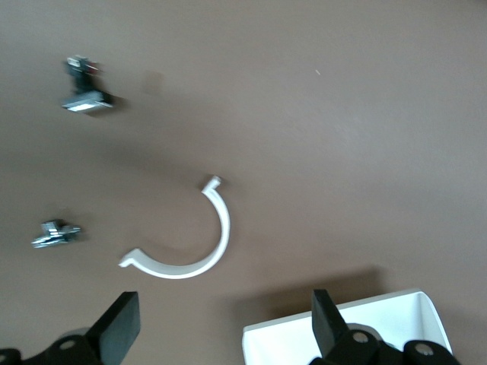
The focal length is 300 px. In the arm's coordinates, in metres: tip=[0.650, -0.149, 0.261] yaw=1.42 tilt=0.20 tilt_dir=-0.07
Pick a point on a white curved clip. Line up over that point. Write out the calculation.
White curved clip: pixel (135, 258)
Where the gripper would land: (234, 176)
Offset right in the image ≈ -0.150 m
Offset up in the image ≈ -0.116 m
Image right, in the arm's axes = (cos(yaw), sin(yaw)) = (cos(1.42), sin(1.42)) = (0.150, 0.989)
Image up, in the arm's axes = (-sin(yaw), cos(yaw)) = (-0.989, 0.150)
Move = offset right × image right + offset up × image up = -0.150 × (0.150, 0.989) + (-0.116) × (-0.989, 0.150) = (0.092, -0.166) m
Target = tip + move = (0.650, -0.149) + (0.092, -0.166) = (0.742, -0.315) m
Distance to move = √(0.092² + (-0.166)²) = 0.190 m
Already lined up (within 0.02 m)? 0.190 ≥ 0.02, so no
